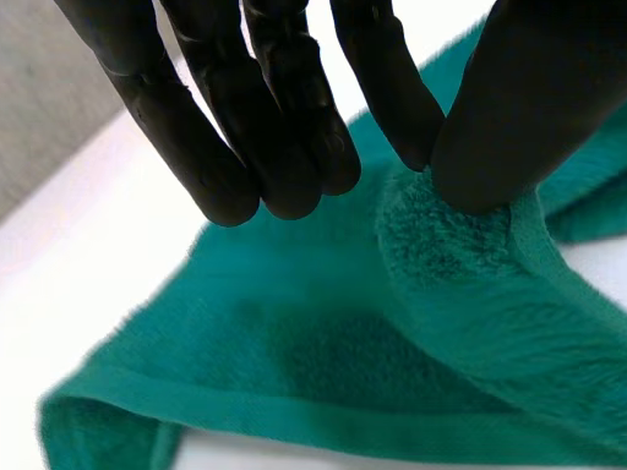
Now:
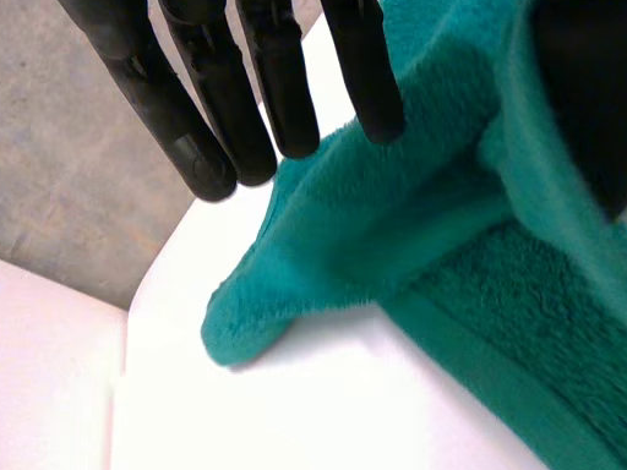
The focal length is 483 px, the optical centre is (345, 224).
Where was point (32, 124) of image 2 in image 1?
out of view
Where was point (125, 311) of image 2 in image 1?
out of view
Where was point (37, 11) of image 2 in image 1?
out of view
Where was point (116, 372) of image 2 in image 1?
out of view
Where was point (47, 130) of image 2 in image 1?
out of view
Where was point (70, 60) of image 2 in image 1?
out of view
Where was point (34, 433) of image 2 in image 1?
out of view
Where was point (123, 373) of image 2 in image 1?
out of view
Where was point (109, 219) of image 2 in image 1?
out of view
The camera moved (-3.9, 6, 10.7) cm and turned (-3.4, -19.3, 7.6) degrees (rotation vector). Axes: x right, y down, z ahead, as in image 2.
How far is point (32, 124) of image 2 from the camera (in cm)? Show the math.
Same point in image 1: out of view, so can't triangulate
Depth by eye ≈ 50.2 cm
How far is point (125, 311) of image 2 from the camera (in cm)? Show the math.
Same point in image 1: out of view, so can't triangulate
Depth by eye ≈ 58.1 cm
